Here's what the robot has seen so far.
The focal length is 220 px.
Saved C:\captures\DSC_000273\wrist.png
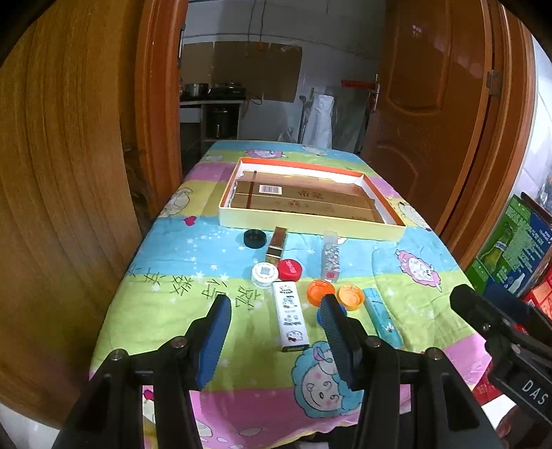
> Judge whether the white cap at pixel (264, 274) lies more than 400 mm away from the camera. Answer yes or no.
no
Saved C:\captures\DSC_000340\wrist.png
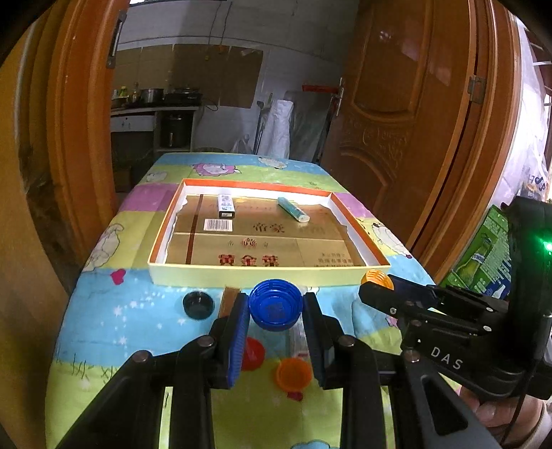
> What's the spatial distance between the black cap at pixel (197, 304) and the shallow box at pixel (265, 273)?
77 mm
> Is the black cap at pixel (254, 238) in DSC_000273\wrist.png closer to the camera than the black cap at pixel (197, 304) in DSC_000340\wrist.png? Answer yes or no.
no
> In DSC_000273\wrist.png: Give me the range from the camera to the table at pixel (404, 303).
230 mm
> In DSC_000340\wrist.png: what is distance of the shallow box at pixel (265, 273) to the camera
224 mm
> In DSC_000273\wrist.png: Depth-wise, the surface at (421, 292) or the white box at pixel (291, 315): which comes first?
the white box at pixel (291, 315)
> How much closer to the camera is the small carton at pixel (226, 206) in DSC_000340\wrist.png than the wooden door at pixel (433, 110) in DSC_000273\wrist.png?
272 mm
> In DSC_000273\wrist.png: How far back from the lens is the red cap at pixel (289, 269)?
249 mm
